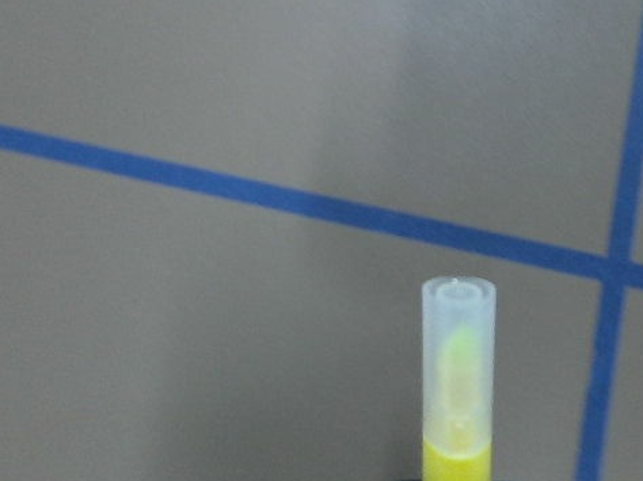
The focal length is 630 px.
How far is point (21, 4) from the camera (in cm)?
26.2
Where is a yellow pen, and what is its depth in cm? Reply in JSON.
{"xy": [457, 304], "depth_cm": 13.1}
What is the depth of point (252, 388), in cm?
25.0
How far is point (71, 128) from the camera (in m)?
0.259
